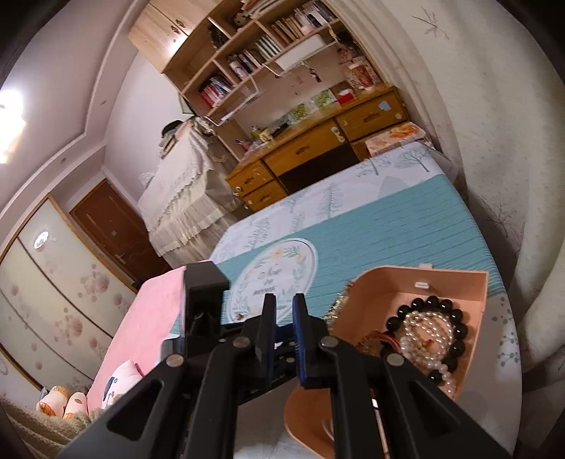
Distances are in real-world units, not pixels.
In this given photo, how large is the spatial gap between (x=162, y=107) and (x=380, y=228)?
2.230 m

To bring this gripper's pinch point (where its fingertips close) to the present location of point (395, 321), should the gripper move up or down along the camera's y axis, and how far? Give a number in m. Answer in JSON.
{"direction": "down", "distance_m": 0.038}

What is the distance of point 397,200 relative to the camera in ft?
1.029

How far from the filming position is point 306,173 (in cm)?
124.5

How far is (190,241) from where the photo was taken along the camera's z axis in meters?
1.850

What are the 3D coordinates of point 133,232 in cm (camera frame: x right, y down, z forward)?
(-242.7, -17.8, 288.6)

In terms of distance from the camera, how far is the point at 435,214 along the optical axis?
243 mm

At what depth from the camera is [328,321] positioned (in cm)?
18.5

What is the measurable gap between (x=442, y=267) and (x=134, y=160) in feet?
10.063

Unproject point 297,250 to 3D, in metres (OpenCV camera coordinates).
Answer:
(0.026, 0.013, 0.393)

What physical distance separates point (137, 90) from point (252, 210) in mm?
1899

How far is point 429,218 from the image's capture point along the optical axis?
0.246m

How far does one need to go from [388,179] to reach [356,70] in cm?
93.8

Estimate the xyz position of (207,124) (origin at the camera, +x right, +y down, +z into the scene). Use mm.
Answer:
(-546, -859, 1317)

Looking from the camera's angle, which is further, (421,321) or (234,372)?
(421,321)

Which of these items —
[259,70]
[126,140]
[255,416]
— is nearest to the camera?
[255,416]

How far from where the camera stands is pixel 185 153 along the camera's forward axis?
1.443 meters

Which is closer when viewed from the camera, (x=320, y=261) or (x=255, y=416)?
(x=255, y=416)

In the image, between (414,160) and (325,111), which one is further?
(325,111)

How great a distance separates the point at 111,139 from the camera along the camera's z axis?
2.018m

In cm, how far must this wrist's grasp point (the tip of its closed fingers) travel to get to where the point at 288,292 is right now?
20.5

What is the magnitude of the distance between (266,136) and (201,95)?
65.5 cm

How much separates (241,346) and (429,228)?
26.9 cm

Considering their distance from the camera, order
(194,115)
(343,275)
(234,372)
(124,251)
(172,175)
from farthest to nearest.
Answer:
(124,251) > (172,175) > (194,115) > (343,275) > (234,372)

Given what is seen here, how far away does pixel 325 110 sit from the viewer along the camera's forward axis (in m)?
1.105

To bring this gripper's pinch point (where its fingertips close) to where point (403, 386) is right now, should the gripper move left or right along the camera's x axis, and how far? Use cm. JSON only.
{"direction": "right", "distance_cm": 3.7}

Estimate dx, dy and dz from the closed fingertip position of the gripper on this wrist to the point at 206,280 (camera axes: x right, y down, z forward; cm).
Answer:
(-5.7, -1.0, 1.7)
